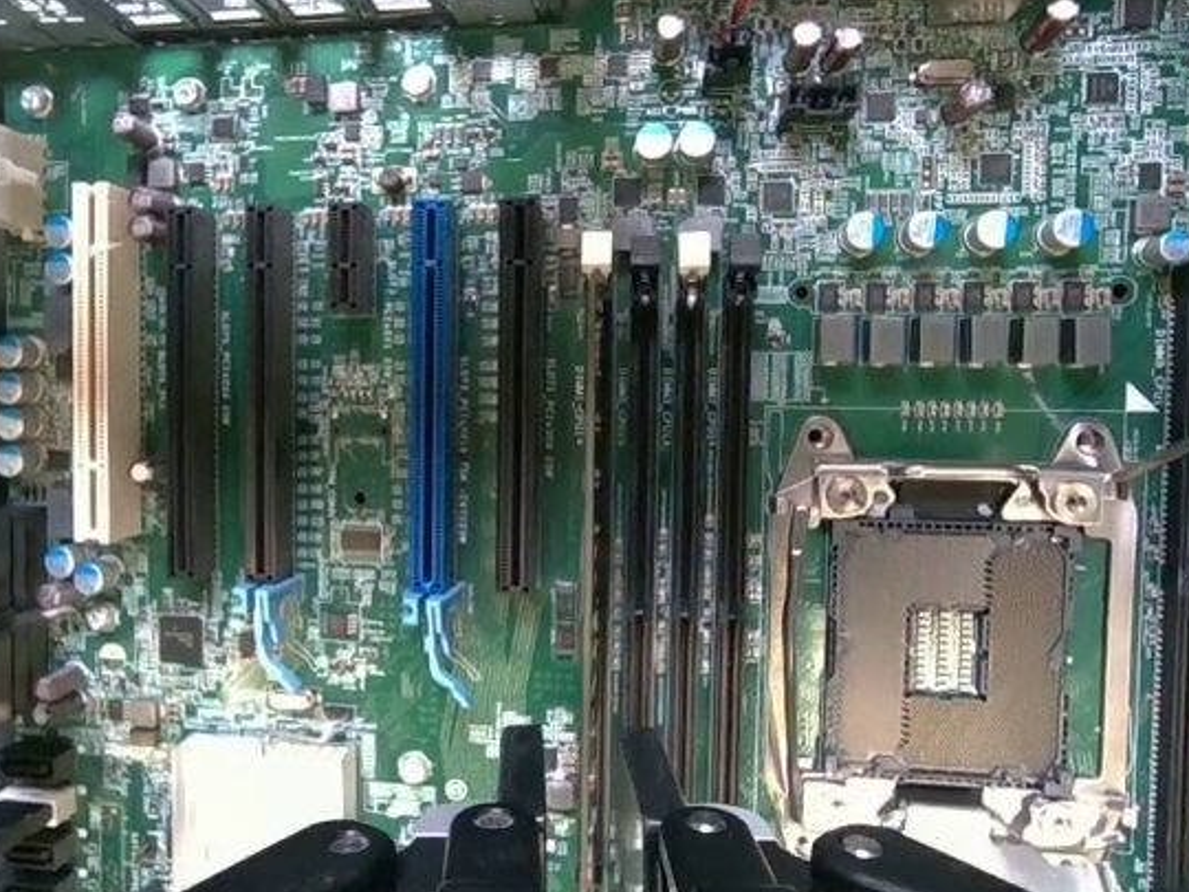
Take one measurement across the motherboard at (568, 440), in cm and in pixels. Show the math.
Real span ≈ 27.4 cm
Edge pixels: (3, 440), (1168, 440)
Apparent span = 1168 − 3 = 1165 px
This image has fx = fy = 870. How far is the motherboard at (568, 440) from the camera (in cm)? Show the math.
Distance = focal length × real span / apparent span = 870 × 27.4 / 1165 = 20.5 cm
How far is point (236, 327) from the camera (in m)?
0.21
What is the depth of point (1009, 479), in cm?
18.6
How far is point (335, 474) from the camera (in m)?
0.21
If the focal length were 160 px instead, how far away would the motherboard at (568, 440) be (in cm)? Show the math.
Distance = focal length × real span / apparent span = 160 × 27.4 / 1165 = 3.8 cm
